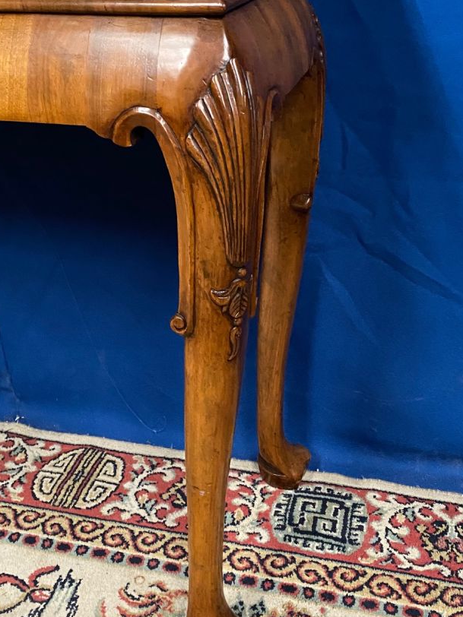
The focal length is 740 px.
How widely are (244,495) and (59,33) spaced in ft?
2.45

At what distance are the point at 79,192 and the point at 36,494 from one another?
1.50 ft

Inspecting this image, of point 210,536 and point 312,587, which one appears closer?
point 210,536

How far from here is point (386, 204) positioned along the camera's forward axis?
3.22 ft

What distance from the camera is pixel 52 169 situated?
107 cm

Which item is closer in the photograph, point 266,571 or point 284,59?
point 284,59

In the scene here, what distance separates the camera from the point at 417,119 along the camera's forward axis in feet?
3.04

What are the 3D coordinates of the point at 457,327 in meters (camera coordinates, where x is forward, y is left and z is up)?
(1.03, -0.31, -0.03)

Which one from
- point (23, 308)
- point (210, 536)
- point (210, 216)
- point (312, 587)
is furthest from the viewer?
point (23, 308)

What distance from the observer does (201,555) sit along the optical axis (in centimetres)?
79

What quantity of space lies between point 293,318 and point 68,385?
44 centimetres

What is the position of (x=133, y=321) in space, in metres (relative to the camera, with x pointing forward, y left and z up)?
(1.15, 0.15, -0.02)

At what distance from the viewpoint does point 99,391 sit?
1224 millimetres

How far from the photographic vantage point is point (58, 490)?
1122 millimetres

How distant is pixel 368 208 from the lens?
99cm

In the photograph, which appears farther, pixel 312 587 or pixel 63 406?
pixel 63 406

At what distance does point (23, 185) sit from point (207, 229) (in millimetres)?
566

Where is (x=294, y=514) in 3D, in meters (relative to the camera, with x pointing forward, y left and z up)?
(1.08, -0.09, -0.29)

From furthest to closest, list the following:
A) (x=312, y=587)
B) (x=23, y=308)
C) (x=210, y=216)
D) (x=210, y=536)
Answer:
(x=23, y=308) → (x=312, y=587) → (x=210, y=536) → (x=210, y=216)

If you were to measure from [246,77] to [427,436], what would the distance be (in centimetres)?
71

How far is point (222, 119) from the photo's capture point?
57 cm

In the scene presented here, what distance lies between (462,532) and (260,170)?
2.19 ft

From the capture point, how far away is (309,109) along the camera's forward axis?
2.87ft
